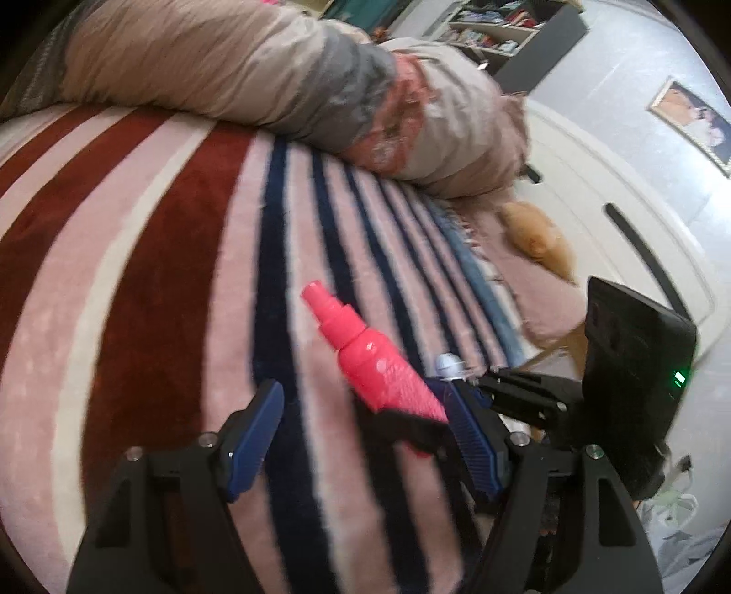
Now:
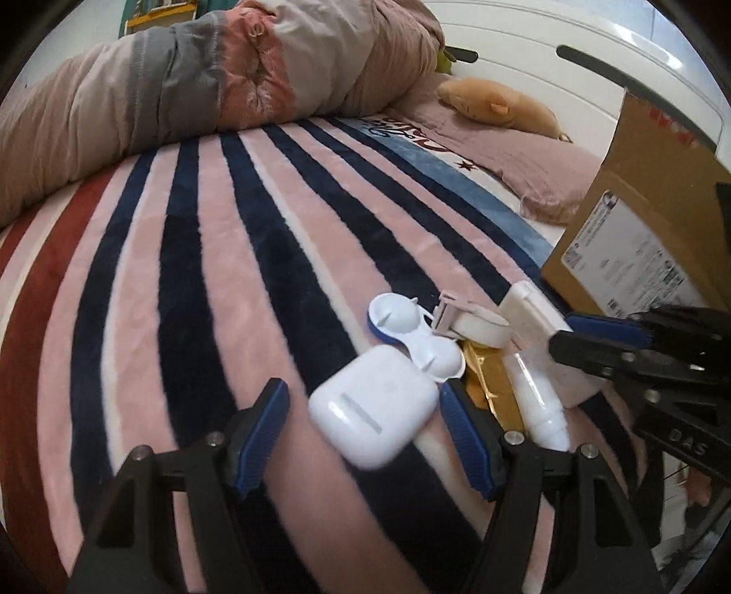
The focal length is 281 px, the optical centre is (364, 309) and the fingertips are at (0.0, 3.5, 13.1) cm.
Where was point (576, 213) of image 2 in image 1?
[554, 343]
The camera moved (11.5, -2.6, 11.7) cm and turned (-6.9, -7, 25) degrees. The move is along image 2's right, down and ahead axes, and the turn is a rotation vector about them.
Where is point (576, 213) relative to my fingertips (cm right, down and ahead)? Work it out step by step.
Match in image 1: (554, 343)
Lens distortion: too large to triangulate
Depth ≈ 15.6 cm
Right of the camera ≈ 15.9 cm
Down from the camera ≈ -7.2 cm
Offset = (right, down, depth) − fingertips = (15.9, -7.2, 15.6) − (0.0, 3.5, 13.1) = (15.9, -10.7, 2.5) cm
Would the fingertips close on that exact spot? no
